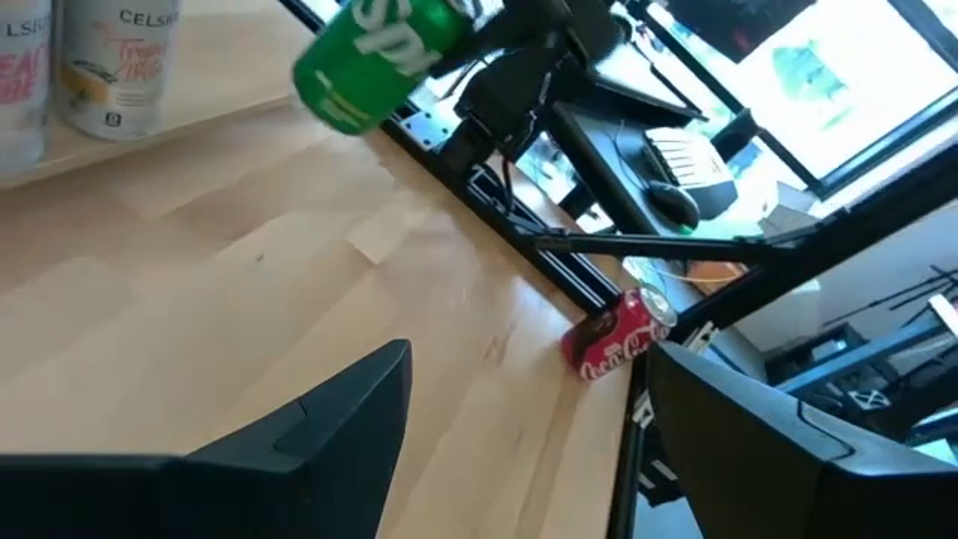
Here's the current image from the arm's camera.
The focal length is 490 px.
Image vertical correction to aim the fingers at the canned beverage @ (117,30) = up
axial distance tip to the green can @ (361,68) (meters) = 0.215
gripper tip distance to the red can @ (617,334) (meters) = 0.422
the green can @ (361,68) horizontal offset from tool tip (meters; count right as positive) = -0.083
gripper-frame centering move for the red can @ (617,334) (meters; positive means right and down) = (0.129, 0.177)
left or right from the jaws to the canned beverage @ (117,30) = left
